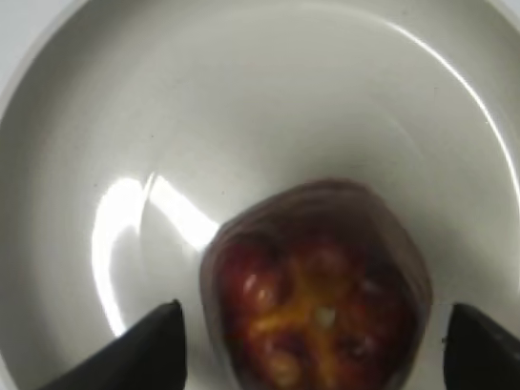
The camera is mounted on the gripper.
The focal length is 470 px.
### What do the fingertips have to move, sideways, up/down and forward/back, to reach the cream plate at (495, 125) (millimeters)? If it isn't there, say "not visible".
right by 73; up by 40; forward by 89

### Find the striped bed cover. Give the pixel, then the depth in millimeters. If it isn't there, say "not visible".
not visible

